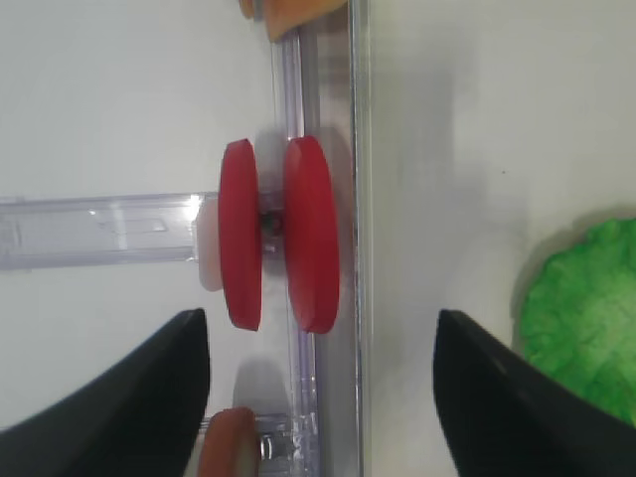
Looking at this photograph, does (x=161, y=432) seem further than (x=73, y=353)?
No

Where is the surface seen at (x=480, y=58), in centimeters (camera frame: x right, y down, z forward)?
(7.8, -7.7, 23.7)

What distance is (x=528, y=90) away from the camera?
241mm

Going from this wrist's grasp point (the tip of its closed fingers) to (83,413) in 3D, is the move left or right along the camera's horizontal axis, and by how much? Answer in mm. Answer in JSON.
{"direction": "left", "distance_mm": 36}

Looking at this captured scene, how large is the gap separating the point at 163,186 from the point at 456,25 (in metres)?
0.16

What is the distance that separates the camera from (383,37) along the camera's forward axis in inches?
9.20

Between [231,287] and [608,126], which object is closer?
[231,287]

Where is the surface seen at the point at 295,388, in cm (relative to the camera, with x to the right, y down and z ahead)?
(-1.3, 9.5, 26.9)

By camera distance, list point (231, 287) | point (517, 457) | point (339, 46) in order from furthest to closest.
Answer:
point (339, 46) → point (231, 287) → point (517, 457)

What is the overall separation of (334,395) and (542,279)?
125mm

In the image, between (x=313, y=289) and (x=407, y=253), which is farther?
(x=407, y=253)

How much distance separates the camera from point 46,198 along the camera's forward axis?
0.24 m

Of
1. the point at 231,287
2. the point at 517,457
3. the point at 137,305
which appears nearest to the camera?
the point at 517,457

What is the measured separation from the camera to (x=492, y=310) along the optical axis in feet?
0.86

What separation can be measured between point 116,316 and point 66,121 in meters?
0.10

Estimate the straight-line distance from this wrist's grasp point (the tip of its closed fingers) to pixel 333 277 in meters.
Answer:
0.05

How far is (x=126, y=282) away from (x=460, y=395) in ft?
0.65

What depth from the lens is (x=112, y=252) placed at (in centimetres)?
25.0

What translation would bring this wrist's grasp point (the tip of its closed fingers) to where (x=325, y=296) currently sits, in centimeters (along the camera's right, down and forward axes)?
(0.1, 0.1, 5.4)

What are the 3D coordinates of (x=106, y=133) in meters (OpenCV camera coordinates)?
(-0.103, -0.040, 0.239)

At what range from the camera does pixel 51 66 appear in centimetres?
23.2

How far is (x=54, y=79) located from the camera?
0.23m

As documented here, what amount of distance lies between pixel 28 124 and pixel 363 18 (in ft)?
0.55

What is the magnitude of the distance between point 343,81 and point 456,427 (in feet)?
0.57

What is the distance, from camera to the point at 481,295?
262 mm

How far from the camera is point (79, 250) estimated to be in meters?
0.25

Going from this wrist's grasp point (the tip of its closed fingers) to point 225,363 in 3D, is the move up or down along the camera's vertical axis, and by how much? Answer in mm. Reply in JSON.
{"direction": "down", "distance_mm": 51}
